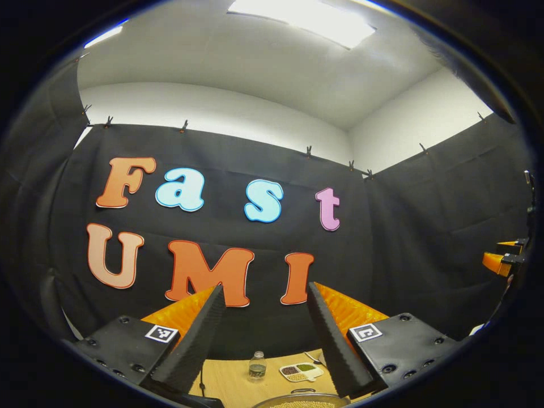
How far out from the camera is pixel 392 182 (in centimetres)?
92.1

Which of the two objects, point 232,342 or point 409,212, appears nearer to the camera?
point 232,342

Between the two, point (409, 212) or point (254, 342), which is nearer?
point (254, 342)

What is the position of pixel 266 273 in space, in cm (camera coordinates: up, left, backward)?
(-31.2, 1.9, -67.1)

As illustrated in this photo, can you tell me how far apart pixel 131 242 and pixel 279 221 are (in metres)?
0.643

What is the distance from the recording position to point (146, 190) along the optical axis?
25.19 inches

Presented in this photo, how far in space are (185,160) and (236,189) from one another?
0.294m

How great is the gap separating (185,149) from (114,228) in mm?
536

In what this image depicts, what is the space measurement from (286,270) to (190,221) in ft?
1.458

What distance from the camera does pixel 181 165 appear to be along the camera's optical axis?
72.0 cm

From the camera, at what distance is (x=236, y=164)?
0.776 m

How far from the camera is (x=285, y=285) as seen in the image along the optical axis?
67.6 centimetres

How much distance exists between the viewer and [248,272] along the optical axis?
658 mm

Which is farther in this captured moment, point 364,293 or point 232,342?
point 364,293

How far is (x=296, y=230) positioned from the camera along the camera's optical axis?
74.0cm

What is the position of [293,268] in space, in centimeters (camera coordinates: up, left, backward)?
(-29.6, -9.1, -69.2)

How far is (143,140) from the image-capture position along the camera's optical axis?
27.68 inches
